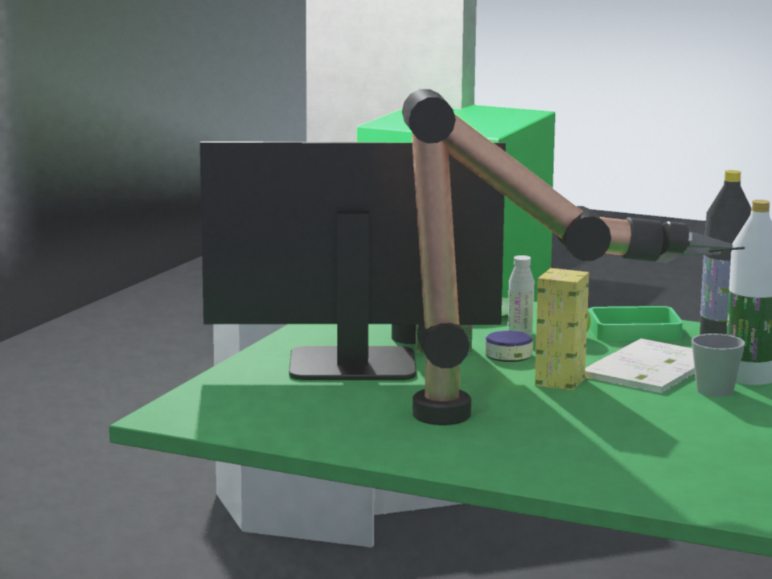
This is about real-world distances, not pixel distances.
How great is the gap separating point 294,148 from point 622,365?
0.682 meters

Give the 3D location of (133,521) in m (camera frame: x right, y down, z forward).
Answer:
(-0.644, 0.591, 4.753)

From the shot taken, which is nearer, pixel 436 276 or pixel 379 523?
pixel 436 276

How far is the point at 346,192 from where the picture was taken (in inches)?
125.52

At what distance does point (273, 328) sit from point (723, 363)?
164.8 cm

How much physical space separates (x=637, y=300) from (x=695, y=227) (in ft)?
3.906

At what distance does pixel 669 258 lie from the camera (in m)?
2.989

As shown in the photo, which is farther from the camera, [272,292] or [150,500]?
[150,500]

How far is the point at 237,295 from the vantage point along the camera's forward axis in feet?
10.608

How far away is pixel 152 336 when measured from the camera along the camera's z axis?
20.679ft

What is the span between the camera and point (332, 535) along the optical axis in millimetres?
4620

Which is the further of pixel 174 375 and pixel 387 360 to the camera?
pixel 174 375

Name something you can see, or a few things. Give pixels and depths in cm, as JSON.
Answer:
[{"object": "cup", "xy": [716, 363], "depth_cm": 310.0}]

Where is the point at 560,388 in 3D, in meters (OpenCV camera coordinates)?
(0.296, 0.168, 3.157)

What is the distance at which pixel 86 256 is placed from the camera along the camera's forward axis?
6624 mm

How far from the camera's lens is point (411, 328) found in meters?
3.391

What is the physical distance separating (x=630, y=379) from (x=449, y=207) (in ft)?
1.630

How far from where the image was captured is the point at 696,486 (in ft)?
8.966
